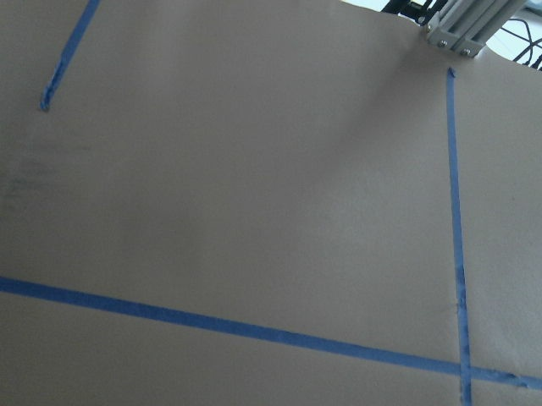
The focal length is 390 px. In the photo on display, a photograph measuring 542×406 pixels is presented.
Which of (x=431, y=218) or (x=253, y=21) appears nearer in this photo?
(x=431, y=218)

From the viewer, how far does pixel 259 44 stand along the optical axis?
0.417 m

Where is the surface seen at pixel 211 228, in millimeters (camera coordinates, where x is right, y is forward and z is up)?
(-50, 327, -20)

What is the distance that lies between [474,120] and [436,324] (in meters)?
0.249

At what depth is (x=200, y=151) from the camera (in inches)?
13.83

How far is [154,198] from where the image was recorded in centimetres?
32.5

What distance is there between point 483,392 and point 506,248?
14.3cm

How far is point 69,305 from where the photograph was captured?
27.9cm

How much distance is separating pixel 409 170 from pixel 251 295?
0.210 meters

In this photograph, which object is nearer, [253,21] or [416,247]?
[416,247]

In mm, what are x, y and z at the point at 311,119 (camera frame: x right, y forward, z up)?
(40, 396, 86)

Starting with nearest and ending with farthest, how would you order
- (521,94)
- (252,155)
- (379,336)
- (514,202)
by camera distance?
(379,336) → (252,155) → (514,202) → (521,94)

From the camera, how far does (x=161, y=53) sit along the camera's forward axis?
0.381 meters

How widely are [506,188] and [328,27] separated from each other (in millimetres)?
268

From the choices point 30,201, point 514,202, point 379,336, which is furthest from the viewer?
point 514,202

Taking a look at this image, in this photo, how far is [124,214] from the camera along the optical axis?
313 mm

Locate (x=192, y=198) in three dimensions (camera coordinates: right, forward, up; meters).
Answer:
(-0.067, 0.333, 0.006)

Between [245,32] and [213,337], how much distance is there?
309 mm

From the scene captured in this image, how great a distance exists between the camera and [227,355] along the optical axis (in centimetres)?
29.3

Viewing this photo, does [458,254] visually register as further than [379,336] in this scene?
Yes

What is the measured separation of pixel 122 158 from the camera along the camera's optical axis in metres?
0.331

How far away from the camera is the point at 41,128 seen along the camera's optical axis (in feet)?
1.059

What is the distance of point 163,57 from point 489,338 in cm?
39.8
